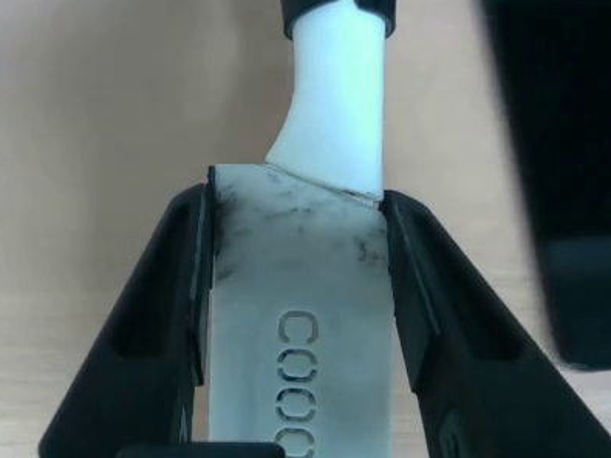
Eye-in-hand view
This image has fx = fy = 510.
| viewer distance to the spot at (512, 271) | 0.203 m |
| depth of the spot at (596, 67) | 0.226 m |
| the white knife at (300, 290) range from camera | 0.130 m |
| estimated depth of the spot at (590, 263) | 0.207 m |
| camera-to-spot at (288, 410) distance | 0.128 m |
| distance camera to the spot at (37, 231) | 0.192 m |
| estimated 3D distance, the spot at (596, 67) to the white knife at (300, 290) | 0.179 m |
